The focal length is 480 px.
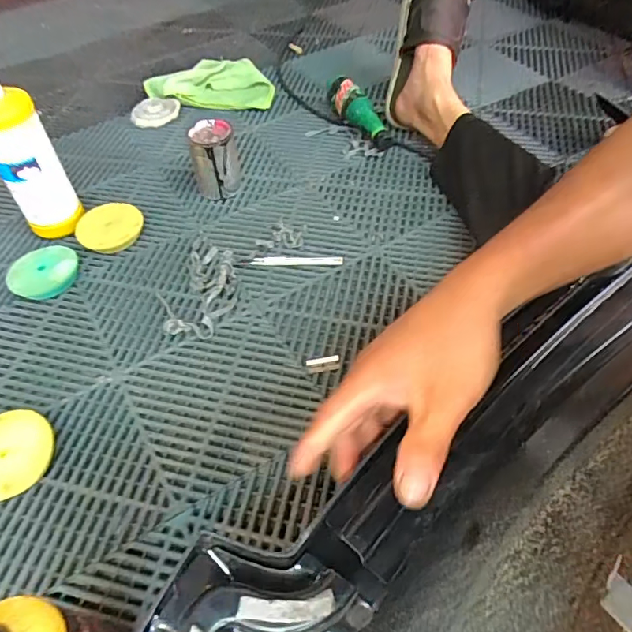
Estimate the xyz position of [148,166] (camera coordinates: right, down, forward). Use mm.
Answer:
(-298, -264, 848)

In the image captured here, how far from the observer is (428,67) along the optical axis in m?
0.799

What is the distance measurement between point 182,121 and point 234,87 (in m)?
0.140

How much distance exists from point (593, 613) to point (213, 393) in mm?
407

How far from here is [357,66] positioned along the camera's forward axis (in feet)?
3.475

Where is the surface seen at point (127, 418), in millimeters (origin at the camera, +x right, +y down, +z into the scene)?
(-221, 120, 554)

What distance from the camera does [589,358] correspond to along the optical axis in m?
0.381

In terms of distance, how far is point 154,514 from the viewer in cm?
48.6

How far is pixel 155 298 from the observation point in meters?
0.662

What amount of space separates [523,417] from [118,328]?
0.504m

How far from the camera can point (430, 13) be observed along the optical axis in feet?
2.575

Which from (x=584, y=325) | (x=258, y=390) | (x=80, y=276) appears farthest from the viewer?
(x=80, y=276)

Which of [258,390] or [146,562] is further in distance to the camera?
[258,390]

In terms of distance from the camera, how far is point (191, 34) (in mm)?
1140

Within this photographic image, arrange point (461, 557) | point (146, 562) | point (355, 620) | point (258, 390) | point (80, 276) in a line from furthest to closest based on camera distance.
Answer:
point (80, 276) → point (258, 390) → point (146, 562) → point (461, 557) → point (355, 620)

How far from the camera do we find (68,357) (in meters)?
0.606

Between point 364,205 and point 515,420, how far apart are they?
51.0 cm

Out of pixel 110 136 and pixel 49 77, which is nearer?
pixel 110 136

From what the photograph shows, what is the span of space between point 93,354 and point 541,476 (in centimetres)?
52.2

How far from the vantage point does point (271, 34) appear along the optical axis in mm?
1150

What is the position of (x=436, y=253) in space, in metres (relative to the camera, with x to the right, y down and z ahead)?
(0.172, -0.089, 0.707)

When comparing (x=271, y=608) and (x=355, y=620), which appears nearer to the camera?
(x=271, y=608)

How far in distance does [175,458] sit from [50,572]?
15.5cm
